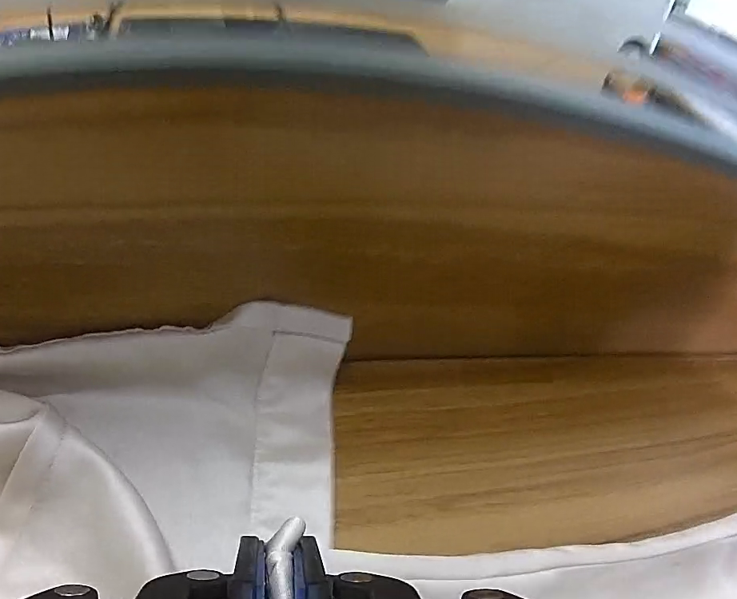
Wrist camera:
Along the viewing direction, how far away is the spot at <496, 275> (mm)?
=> 261mm
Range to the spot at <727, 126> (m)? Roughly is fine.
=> 0.24m
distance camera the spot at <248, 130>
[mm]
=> 188mm
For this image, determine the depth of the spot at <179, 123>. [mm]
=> 179mm
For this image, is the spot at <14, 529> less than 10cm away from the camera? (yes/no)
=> no
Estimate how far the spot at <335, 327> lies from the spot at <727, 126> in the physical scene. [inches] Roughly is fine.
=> 8in
